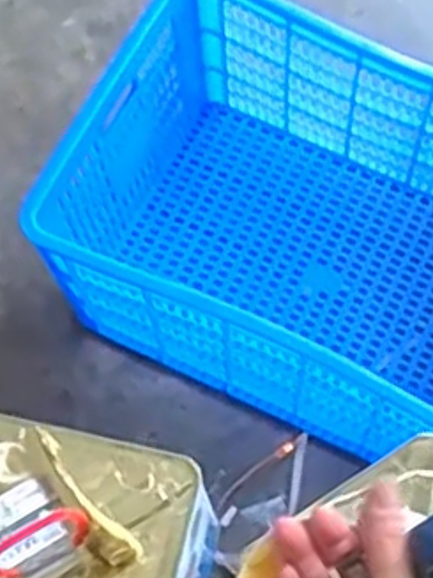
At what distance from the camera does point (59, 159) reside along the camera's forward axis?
45.51 inches

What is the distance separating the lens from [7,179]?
4.964 feet

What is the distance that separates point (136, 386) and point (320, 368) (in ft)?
1.06

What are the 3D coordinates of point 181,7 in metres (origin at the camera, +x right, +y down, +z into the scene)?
(-0.043, -0.349, 1.277)

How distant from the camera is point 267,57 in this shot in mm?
1335

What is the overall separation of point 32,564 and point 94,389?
0.45 meters

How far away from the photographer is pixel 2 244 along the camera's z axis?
4.819ft

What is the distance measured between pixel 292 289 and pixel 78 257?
0.36 m

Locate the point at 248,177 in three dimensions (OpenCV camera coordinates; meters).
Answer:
(0.047, -0.162, 1.481)

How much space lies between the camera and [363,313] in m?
1.40

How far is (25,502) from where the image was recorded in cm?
98.1

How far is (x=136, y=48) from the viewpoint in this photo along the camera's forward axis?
1.22m

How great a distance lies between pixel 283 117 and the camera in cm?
146.6

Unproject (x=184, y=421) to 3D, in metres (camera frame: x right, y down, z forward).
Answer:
(-0.041, 0.177, 1.373)

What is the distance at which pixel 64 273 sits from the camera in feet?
3.97
